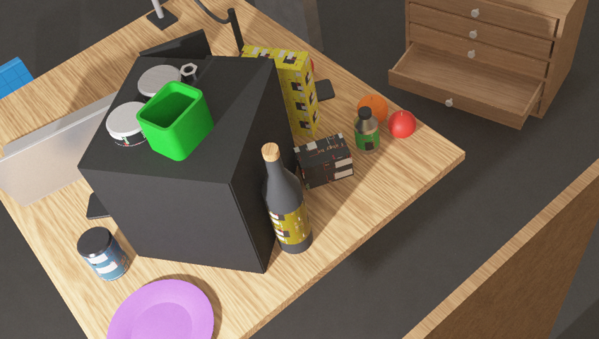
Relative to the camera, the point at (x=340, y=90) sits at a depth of 1.57 m.
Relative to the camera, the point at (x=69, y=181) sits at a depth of 1.50 m.
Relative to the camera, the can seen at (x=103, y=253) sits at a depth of 1.25 m.
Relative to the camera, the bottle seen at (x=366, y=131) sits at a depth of 1.37 m.
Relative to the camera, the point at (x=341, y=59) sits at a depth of 2.72 m.
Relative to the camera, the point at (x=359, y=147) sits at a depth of 1.42 m.
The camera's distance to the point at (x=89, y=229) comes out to 1.28 m.
